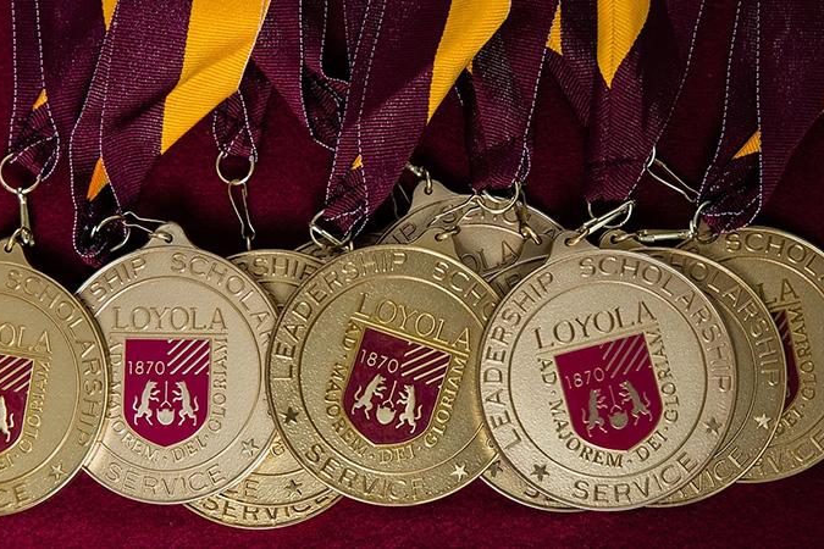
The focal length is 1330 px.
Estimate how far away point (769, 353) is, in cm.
31.9
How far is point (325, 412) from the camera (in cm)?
31.7
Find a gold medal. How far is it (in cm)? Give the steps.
Location: (181, 372)
Endpoints: (173, 225), (183, 502)
Size in pixels = √((183 - 173)² + (502 - 225)²) = 277 px
True size ≈ 6.6 cm
Depth = focal length × true size / size in pixels = 1330 × 6.6 / 277 = 31.7 cm
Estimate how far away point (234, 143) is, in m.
0.33
